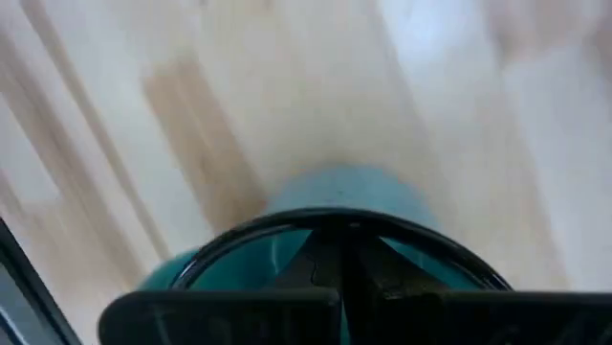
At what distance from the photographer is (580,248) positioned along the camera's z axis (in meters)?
0.164

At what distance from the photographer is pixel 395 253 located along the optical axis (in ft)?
0.243

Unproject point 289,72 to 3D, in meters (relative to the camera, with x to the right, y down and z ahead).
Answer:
(-0.011, -0.053, 0.159)

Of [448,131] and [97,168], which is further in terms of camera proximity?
[97,168]

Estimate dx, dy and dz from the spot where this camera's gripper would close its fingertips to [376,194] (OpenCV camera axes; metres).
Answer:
(0.024, -0.009, 0.059)

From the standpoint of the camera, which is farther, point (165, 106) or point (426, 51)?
point (165, 106)

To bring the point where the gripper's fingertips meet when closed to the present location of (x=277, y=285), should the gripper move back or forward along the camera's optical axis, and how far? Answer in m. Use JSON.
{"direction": "back", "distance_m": 0.049}

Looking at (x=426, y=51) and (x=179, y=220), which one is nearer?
(x=426, y=51)

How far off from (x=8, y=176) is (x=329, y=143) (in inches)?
8.03

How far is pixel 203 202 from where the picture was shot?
0.599 ft

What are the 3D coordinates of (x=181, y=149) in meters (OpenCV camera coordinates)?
(-0.074, -0.015, 0.176)

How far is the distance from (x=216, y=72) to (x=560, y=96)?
0.559 feet

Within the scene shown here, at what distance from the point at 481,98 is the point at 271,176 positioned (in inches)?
4.51

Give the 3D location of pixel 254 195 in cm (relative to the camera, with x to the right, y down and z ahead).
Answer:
(-3.2, 1.1, 17.8)

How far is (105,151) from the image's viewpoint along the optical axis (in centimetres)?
18.2

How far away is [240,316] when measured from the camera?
0.035 meters

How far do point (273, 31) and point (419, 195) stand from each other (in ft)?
0.372

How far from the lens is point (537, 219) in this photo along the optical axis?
0.533ft

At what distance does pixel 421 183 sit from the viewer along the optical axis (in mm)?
165

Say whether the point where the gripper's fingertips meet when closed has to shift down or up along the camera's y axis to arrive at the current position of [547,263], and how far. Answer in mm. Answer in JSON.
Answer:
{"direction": "down", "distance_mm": 29}

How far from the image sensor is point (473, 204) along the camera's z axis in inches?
6.47

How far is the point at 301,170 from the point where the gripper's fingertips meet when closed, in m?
0.067

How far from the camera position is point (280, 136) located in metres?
0.168

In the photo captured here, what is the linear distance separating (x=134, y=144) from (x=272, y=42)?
0.323ft

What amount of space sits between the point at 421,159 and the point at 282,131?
0.244ft
